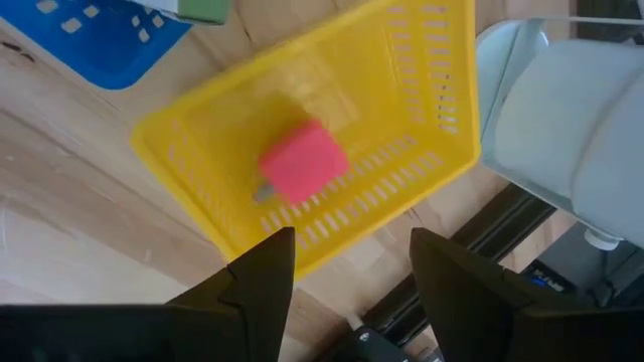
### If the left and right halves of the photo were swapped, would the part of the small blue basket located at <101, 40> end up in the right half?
Yes

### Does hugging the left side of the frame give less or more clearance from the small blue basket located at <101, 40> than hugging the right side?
Less

